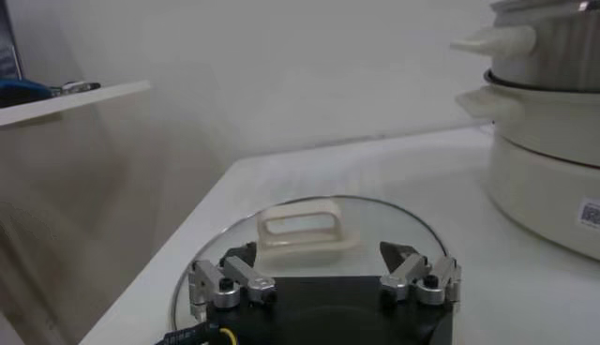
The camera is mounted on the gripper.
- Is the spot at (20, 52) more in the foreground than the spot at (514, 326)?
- no
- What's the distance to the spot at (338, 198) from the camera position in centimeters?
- 44.9cm
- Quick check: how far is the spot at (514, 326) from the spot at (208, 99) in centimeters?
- 64.8cm
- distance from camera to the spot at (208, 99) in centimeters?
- 68.2cm
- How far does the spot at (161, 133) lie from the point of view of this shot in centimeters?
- 72.7cm
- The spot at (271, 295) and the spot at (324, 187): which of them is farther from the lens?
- the spot at (324, 187)
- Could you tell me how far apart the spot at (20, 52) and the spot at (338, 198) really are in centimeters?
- 78.3cm
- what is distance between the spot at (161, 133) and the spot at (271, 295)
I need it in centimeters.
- 67.4cm
